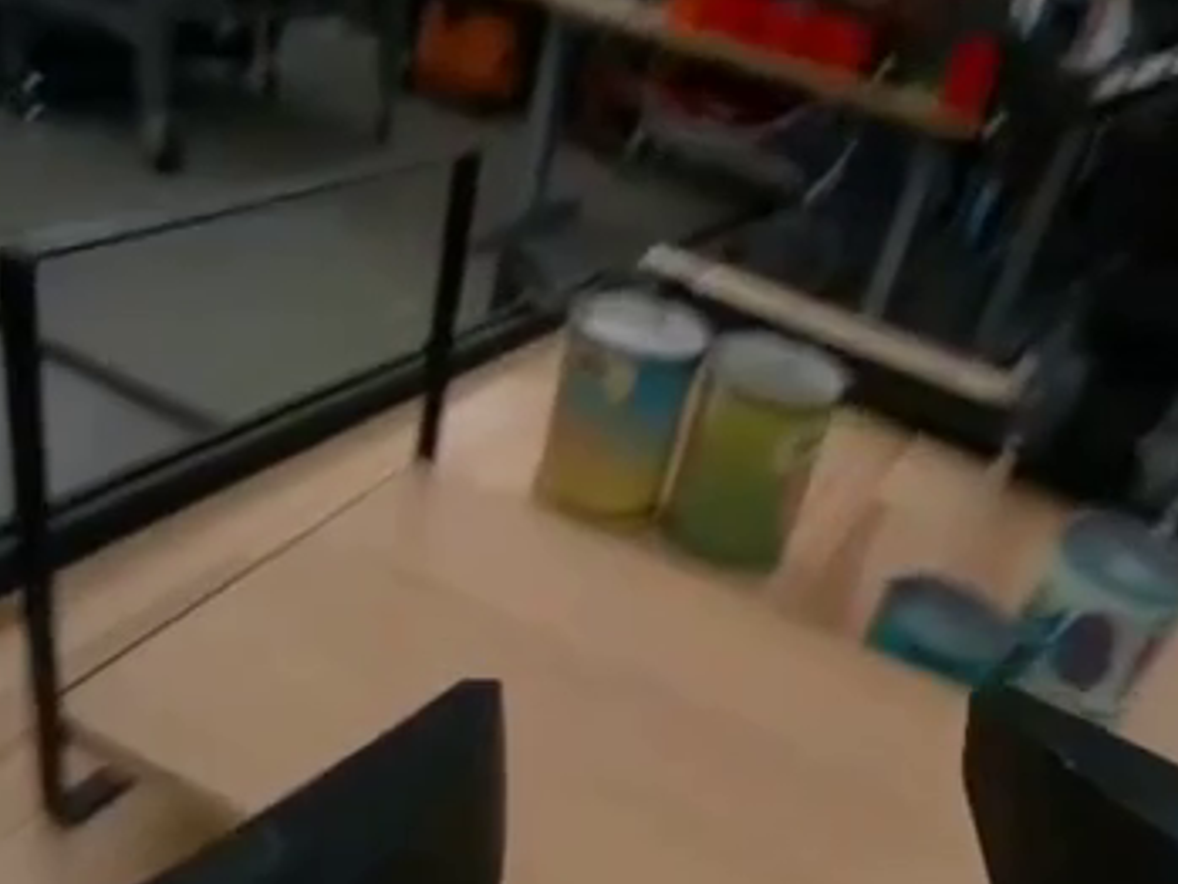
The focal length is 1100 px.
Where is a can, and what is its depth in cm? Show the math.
Location: (636, 339)
Opposite edges: (558, 387), (681, 425)
Size in pixels = sqrt((681 - 558)**2 + (425 - 387)**2) = 129 px
Physical size ~ 6.2 cm
Distance = focal length * physical size / size in pixels = 1100 * 6.2 / 129 = 52.9 cm
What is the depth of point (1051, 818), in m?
0.088
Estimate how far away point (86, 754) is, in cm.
34.6
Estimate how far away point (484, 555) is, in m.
0.426
